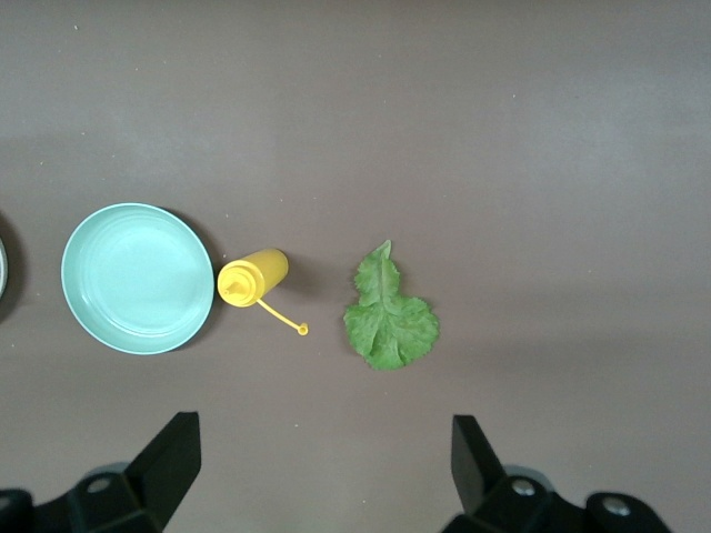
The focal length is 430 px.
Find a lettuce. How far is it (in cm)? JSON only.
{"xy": [388, 317], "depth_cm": 55.9}
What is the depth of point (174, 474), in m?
0.129
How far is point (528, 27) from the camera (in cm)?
51.0
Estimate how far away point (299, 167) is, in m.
0.543
